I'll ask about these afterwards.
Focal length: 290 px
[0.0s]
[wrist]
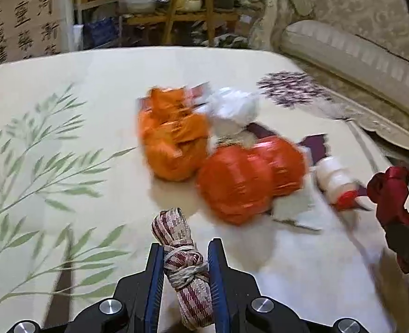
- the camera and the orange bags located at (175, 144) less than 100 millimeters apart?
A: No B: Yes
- A
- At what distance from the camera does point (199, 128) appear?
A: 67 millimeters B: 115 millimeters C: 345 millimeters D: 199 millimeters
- D
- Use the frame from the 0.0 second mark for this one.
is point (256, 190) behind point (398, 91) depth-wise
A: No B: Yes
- A
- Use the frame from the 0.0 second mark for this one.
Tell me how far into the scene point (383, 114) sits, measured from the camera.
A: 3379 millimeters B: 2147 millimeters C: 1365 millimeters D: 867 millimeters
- C
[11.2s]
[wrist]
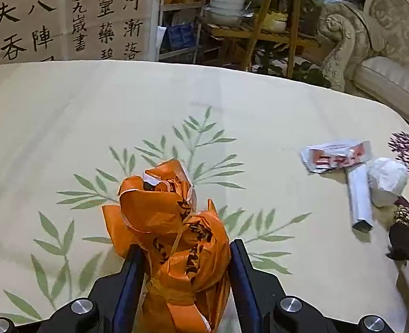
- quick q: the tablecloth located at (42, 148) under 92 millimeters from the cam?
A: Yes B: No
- B
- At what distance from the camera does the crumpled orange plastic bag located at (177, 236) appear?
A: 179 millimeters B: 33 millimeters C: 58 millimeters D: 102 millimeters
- D
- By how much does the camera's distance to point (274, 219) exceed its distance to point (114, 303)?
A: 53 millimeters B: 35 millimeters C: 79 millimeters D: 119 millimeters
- D
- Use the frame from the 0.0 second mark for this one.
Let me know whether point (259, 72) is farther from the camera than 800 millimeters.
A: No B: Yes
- A
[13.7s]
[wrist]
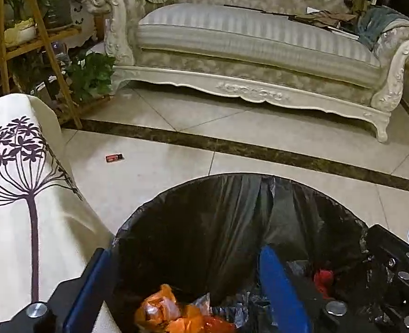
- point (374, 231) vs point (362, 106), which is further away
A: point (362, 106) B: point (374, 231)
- A
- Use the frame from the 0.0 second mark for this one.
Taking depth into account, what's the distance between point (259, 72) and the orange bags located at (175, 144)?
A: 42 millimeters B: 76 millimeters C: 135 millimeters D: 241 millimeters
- D
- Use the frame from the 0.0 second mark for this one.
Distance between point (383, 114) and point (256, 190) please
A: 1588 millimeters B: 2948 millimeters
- A
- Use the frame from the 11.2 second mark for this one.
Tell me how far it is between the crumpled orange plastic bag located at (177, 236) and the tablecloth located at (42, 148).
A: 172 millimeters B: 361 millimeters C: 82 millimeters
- A
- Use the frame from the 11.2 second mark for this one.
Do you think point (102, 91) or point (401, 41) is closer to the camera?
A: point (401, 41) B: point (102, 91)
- B
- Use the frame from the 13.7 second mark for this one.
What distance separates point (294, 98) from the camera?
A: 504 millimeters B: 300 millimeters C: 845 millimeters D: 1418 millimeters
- D
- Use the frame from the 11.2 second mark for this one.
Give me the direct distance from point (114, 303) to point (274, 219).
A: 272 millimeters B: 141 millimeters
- B
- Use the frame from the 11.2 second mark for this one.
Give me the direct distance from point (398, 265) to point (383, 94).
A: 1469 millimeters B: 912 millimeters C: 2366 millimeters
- A
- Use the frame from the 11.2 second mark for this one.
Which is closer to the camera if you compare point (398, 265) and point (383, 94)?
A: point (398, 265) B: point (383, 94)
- A
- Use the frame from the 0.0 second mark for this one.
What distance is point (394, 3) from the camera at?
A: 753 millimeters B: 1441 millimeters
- B
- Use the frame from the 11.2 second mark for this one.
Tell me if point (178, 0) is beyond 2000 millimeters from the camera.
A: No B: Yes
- A
